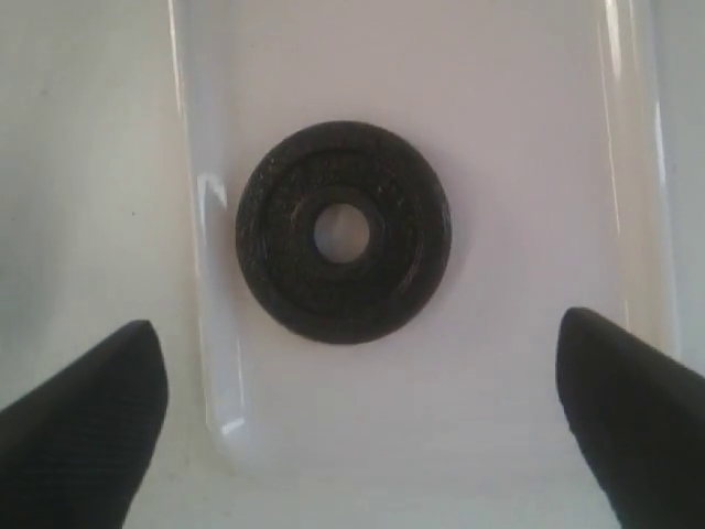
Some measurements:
How far off is the spot at pixel x=681, y=207 from whoever took this picture? Tell me briefly.
Roughly 228 millimetres from the viewpoint.
What depth does the camera see the tray seen at x=529, y=132 at? Tell me briefly.
About 237 millimetres.
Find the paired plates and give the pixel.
I can't tell, because I don't see any paired plates.
Looking at this photo, what's the depth of the spot at pixel x=84, y=78? Tell me briefly.
It's about 267 millimetres away.
